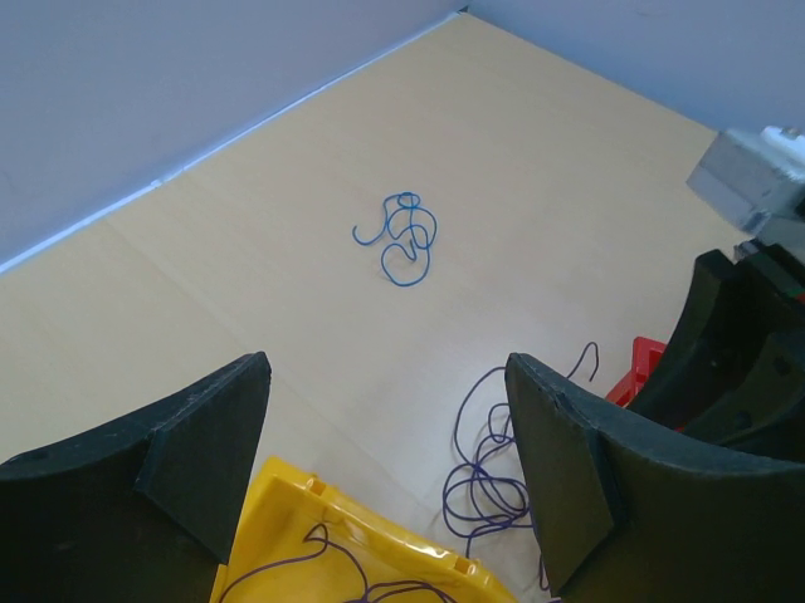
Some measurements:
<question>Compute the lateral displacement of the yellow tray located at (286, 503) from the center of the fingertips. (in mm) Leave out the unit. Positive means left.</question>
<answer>69</answer>
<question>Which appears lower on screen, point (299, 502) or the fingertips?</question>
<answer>point (299, 502)</answer>
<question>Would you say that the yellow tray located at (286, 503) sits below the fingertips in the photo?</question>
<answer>yes</answer>
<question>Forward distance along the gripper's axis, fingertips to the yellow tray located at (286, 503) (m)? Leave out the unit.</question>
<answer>0.017</answer>
